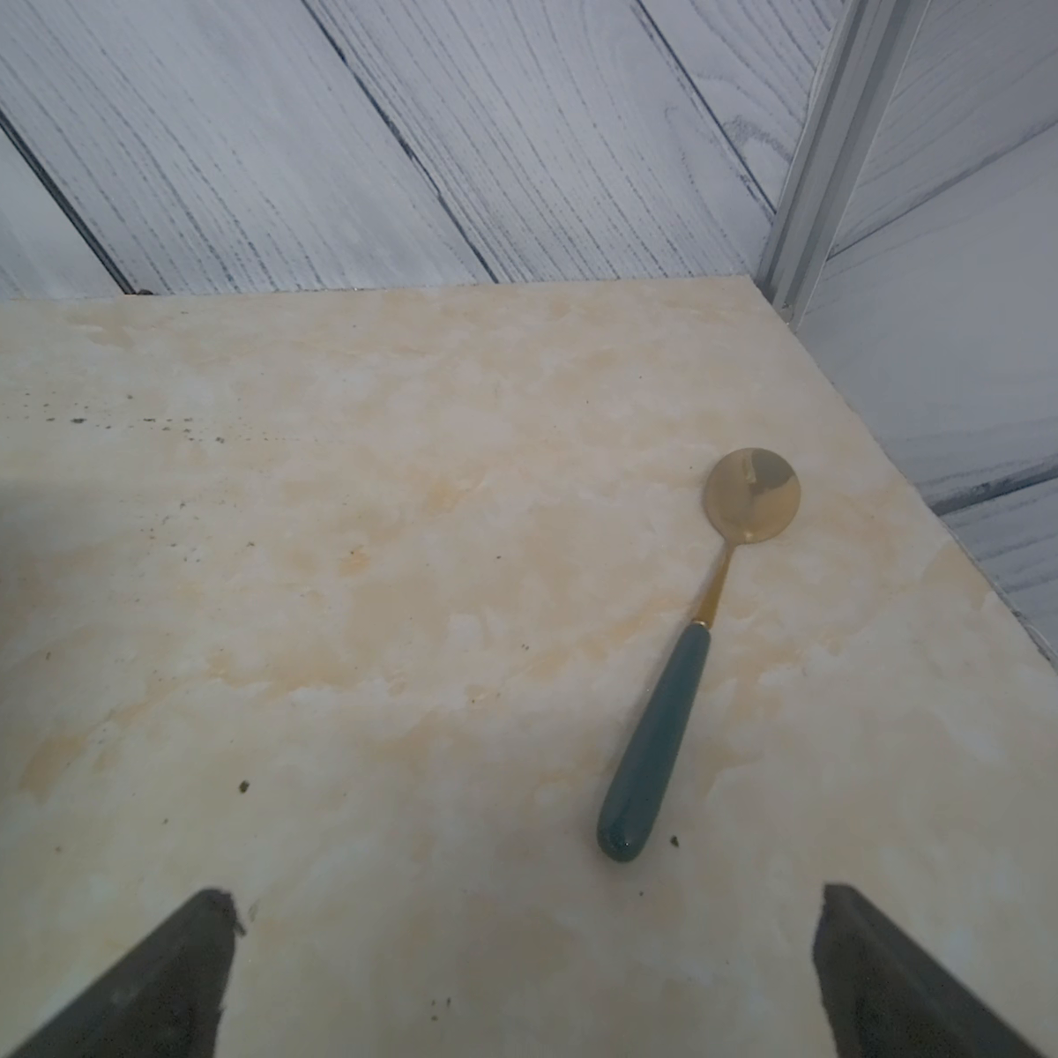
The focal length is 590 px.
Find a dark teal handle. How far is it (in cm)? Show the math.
Location: (648, 758)
Opposite edges: (612, 858), (697, 622)
Apparent size = sqrt((697 - 612)**2 + (858 - 622)**2) = 251 px
True size ~ 8.5 cm
Depth = focal length * true size / apparent size = 590 * 8.5 / 251 = 20.0 cm
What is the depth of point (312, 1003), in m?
0.152
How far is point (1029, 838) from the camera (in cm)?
18.8
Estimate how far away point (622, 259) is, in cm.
40.3
